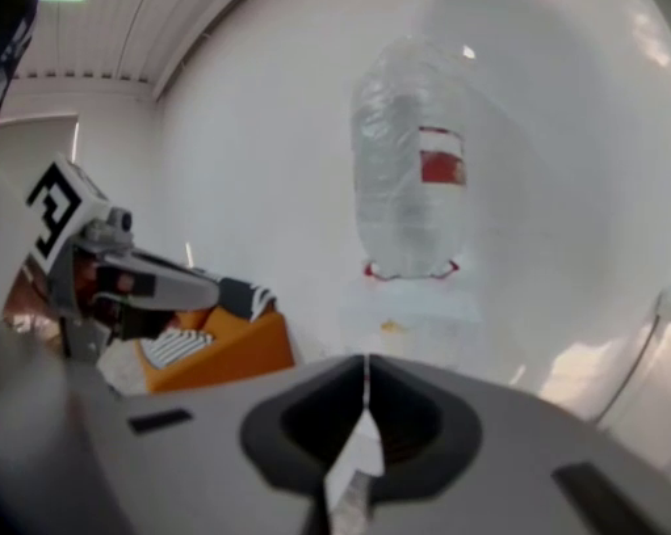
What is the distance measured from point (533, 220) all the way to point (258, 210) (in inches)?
42.68

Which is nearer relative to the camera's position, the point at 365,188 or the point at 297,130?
the point at 365,188

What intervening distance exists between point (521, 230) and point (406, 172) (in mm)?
391

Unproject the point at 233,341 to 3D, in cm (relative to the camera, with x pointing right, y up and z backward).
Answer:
(-44.3, -31.5, -79.6)

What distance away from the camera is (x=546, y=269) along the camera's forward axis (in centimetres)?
36.5

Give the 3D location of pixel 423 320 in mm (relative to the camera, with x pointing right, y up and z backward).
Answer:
(151, -94, -316)

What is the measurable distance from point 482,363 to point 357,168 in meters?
0.731

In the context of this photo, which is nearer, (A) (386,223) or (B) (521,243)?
(A) (386,223)

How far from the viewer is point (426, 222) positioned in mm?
320

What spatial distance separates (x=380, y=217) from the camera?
35.6 centimetres

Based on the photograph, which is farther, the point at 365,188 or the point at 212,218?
the point at 212,218

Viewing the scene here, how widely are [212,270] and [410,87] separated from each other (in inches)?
63.59

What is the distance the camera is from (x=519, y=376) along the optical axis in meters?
0.466

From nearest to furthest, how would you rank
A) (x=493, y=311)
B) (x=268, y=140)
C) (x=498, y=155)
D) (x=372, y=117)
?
(x=372, y=117), (x=498, y=155), (x=493, y=311), (x=268, y=140)

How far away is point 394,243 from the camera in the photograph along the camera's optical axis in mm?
364

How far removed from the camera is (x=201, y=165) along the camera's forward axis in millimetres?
1208

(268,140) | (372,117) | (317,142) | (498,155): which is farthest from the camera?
(268,140)

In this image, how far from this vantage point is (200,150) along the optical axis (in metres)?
1.188

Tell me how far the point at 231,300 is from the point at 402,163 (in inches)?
46.63

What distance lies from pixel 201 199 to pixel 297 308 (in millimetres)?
1098

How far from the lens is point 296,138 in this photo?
2.335 feet

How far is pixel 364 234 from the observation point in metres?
0.404

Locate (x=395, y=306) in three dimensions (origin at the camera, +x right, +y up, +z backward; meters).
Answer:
(0.112, -0.074, -0.355)
